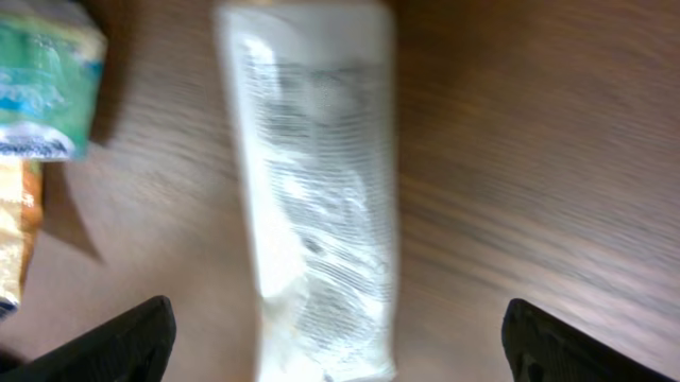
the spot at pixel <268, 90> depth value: 142 mm
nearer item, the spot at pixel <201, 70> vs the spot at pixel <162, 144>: the spot at pixel <201, 70>
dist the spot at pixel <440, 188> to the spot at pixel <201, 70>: 114 mm
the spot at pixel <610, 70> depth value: 107 mm
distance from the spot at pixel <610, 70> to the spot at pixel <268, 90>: 119 mm
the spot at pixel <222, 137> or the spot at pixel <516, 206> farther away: the spot at pixel <222, 137>
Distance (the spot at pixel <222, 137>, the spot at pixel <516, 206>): 131 mm
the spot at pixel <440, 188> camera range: 140 mm
